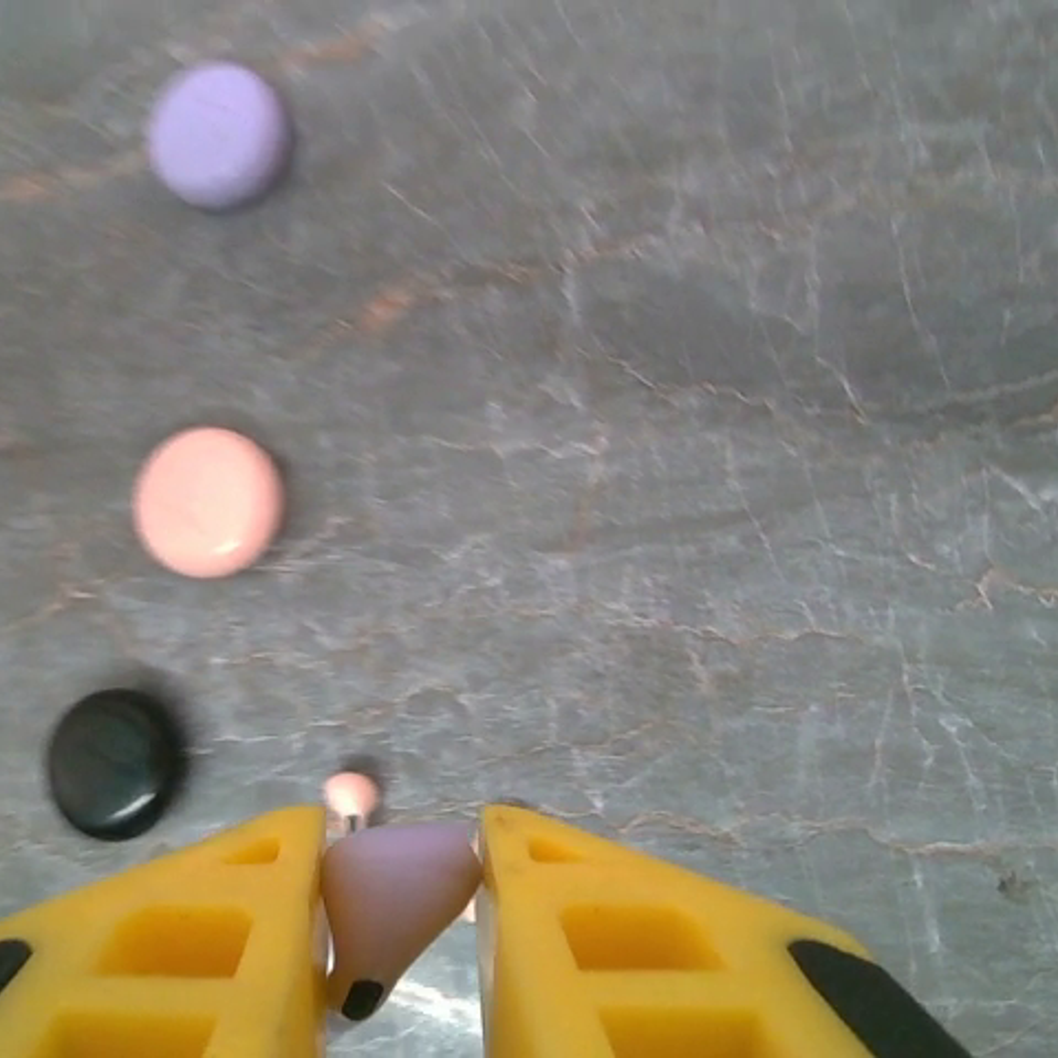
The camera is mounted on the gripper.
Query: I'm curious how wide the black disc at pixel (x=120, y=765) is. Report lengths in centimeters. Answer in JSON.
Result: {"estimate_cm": 4.9}
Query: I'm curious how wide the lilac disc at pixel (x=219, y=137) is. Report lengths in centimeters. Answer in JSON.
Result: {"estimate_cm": 5.2}
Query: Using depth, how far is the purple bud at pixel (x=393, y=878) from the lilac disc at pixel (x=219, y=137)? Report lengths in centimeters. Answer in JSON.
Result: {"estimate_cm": 27.1}
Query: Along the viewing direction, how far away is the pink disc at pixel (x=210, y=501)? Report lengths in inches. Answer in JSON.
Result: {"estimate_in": 10.9}
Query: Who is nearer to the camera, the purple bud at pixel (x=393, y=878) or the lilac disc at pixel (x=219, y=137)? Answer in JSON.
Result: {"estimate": "purple bud"}
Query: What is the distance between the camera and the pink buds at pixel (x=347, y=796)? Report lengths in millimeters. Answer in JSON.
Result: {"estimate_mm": 262}
